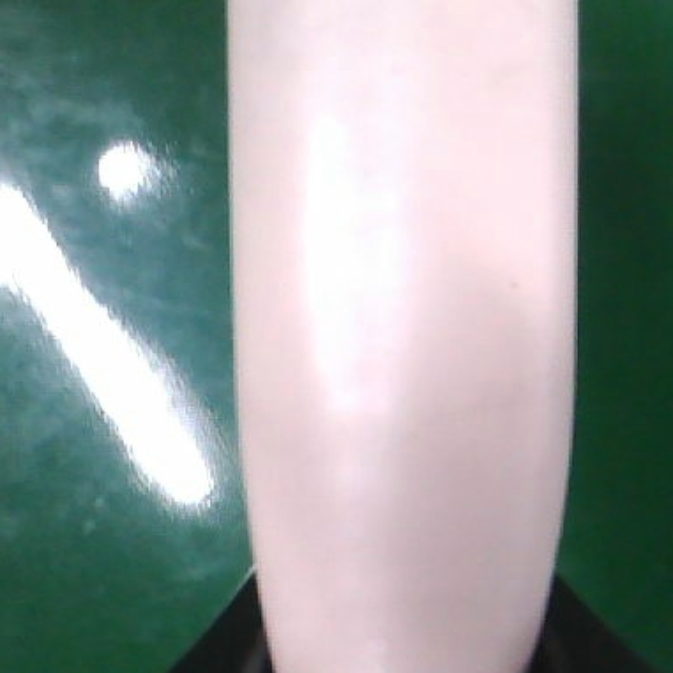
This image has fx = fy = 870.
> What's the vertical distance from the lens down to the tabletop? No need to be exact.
10 inches
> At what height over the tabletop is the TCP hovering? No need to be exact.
5 inches
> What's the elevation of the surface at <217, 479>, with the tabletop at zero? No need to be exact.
0 inches
